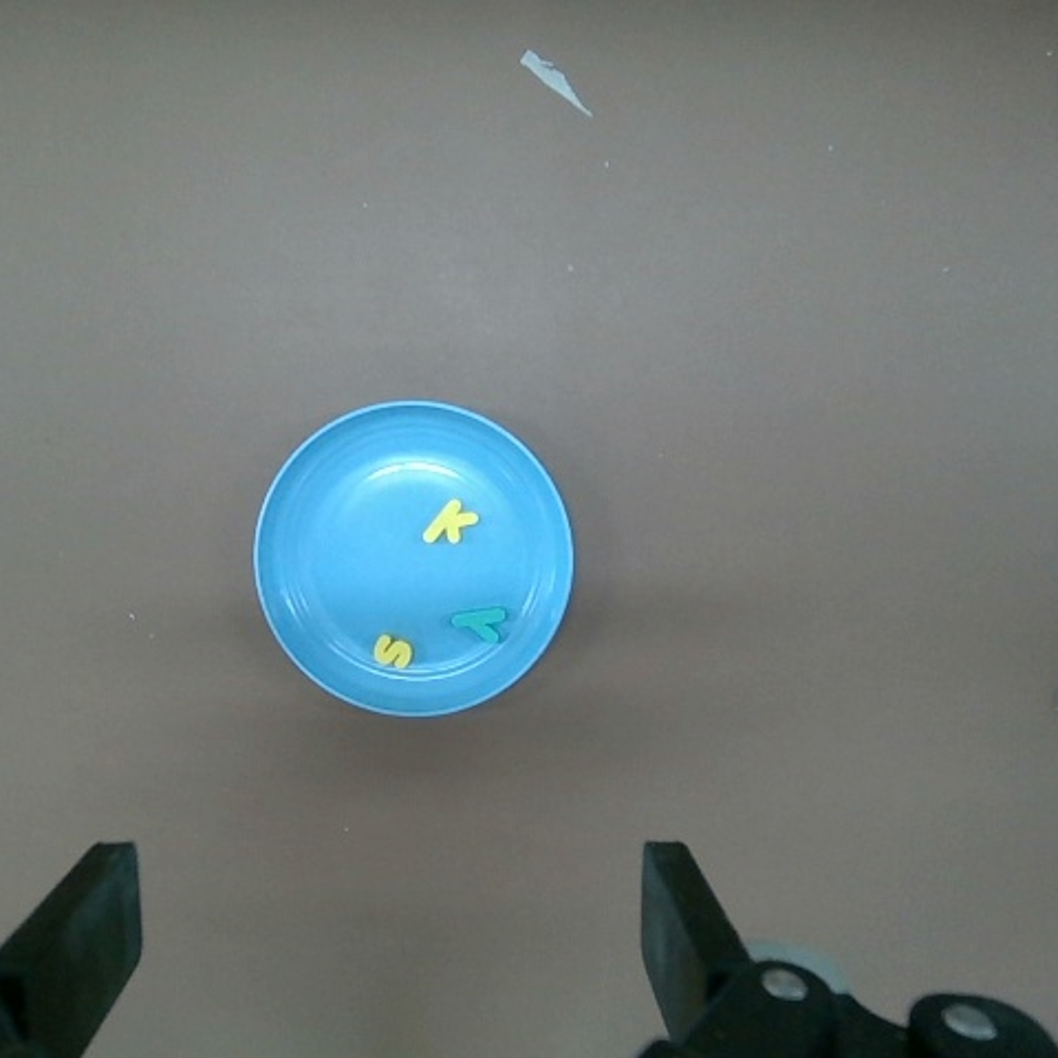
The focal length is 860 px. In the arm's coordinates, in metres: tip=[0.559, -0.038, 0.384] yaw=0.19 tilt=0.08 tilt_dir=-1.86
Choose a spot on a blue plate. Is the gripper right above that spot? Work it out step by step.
Blue plate: pixel (413, 541)
Going straight down, the gripper lands at: (452, 542)
Error right in the image ≈ -0.025 m
Error up in the image ≈ 0.002 m
Image right, in the arm's axes = (cos(yaw), sin(yaw)) = (cos(0.19), sin(0.19)) = (0.982, 0.189)
Image up, in the arm's axes = (-sin(yaw), cos(yaw)) = (-0.189, 0.982)
Move = error right · image right + error up · image up = -0.025 · (0.982, 0.189) + 0.002 · (-0.189, 0.982) = (-0.025, -0.003) m
Goal = tip + move = (0.559, -0.038) + (-0.025, -0.003) = (0.534, -0.041) m
Distance to move = √((-0.025)² + (-0.003)²) = 0.025 m
Lined up (within 0.02 m)? 0.025 ≥ 0.02, so no
